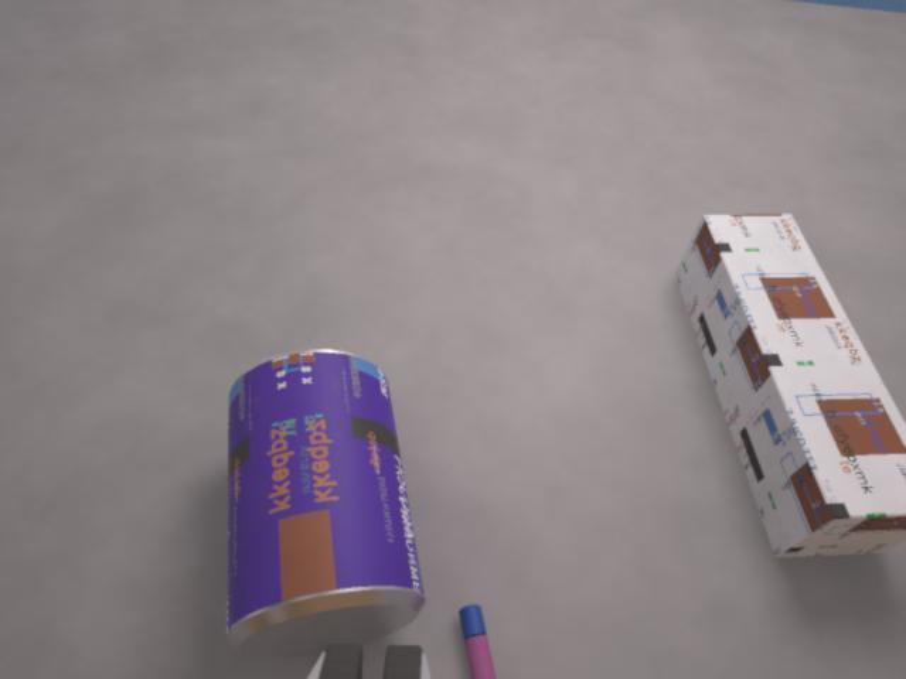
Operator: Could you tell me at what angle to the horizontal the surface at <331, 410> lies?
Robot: 17 degrees
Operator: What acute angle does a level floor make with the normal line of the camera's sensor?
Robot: 54 degrees
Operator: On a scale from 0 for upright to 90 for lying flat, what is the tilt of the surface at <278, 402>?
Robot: 75 degrees
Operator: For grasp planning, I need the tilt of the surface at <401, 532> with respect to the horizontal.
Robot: 60 degrees
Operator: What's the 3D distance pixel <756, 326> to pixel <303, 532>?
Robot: 23.8 centimetres
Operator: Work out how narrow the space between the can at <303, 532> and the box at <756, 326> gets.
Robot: 16.9 centimetres
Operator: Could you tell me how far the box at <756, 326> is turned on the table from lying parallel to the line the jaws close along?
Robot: 86 degrees
